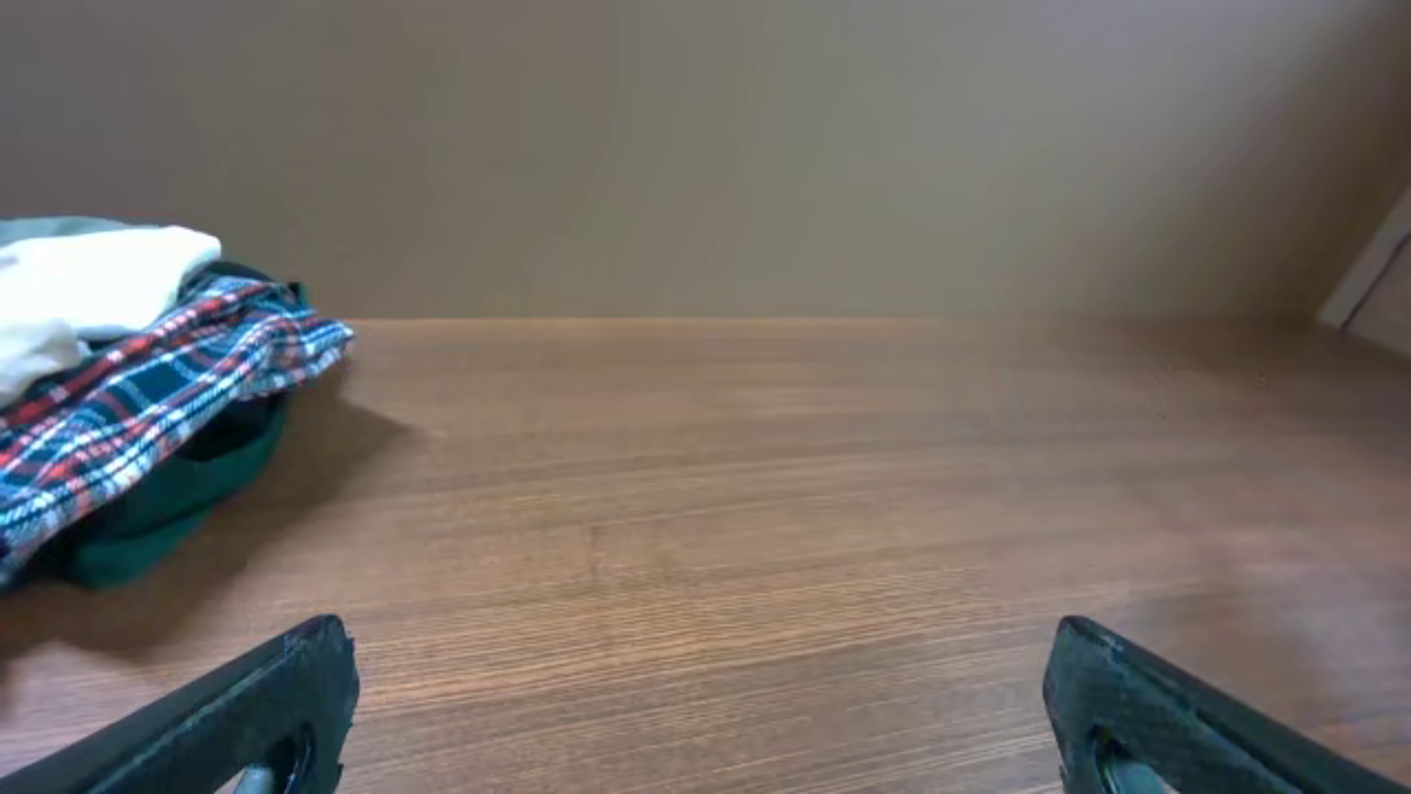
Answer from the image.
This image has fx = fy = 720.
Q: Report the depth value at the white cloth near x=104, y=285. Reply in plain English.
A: That's 33.8 cm.
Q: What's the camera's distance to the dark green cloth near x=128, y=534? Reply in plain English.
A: Depth: 31.4 cm.
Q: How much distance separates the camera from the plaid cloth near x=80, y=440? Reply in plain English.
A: About 27.8 cm from the camera.
